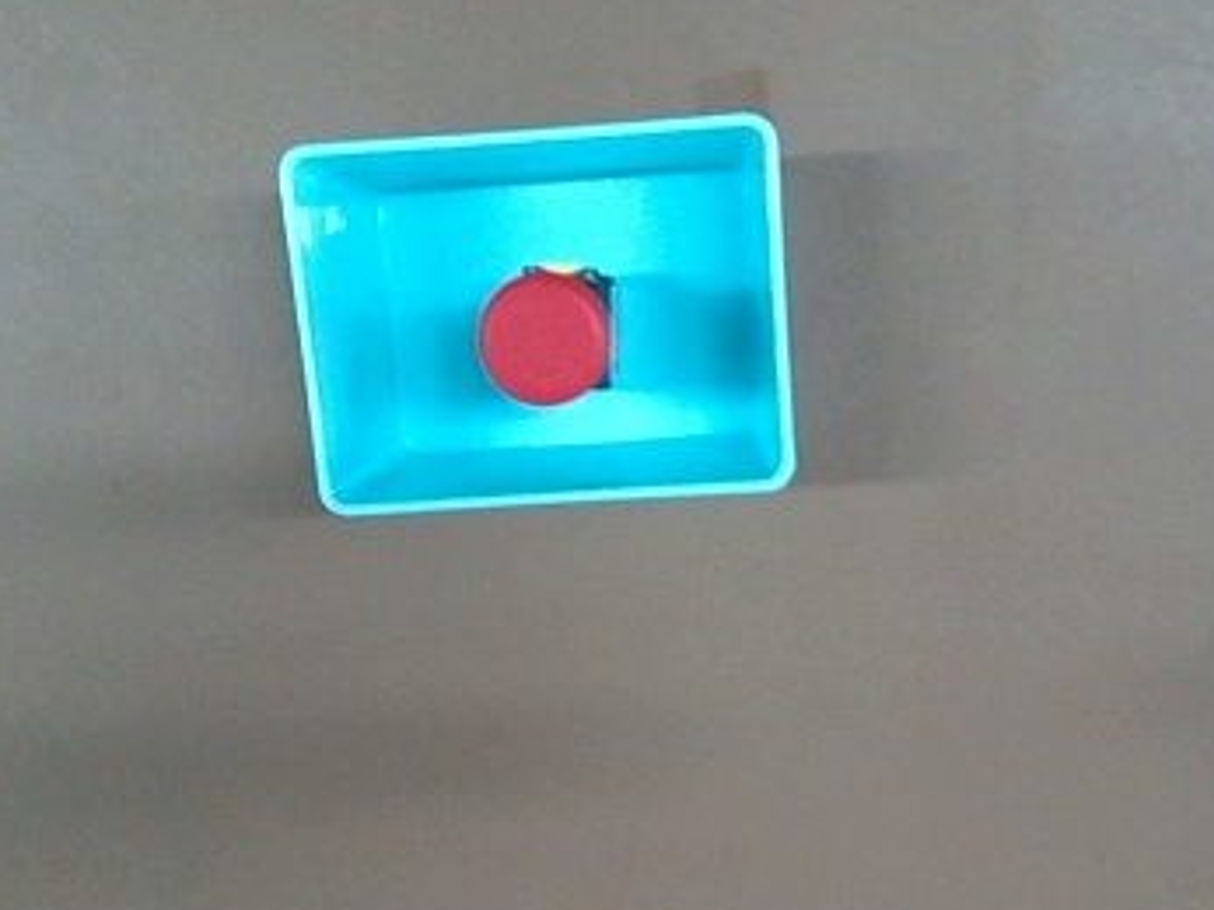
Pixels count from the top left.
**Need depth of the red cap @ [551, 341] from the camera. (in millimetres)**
Depth: 390 mm.

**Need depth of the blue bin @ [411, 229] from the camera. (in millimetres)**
Depth: 458 mm.

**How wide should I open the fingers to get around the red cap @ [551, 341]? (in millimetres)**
Maybe 37 mm.

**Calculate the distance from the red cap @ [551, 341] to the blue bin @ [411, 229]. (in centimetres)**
approx 10.0 cm

